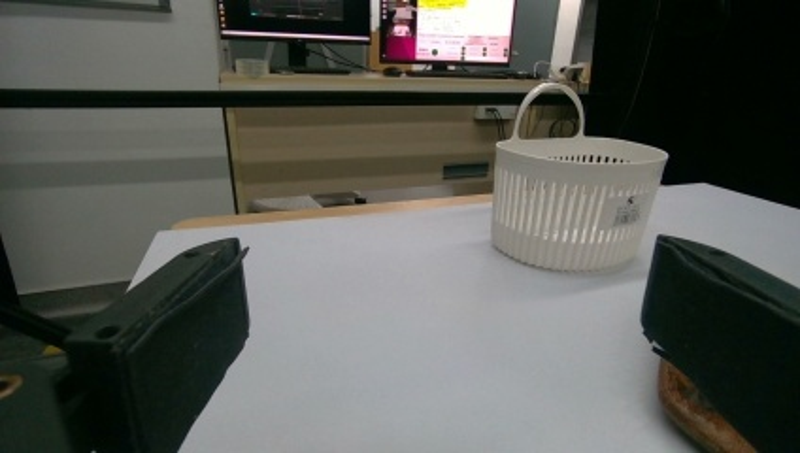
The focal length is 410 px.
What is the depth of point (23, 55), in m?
1.064
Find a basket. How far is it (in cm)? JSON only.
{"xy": [576, 184], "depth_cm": 32.9}
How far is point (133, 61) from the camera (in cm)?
114.8
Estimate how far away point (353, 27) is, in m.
1.685
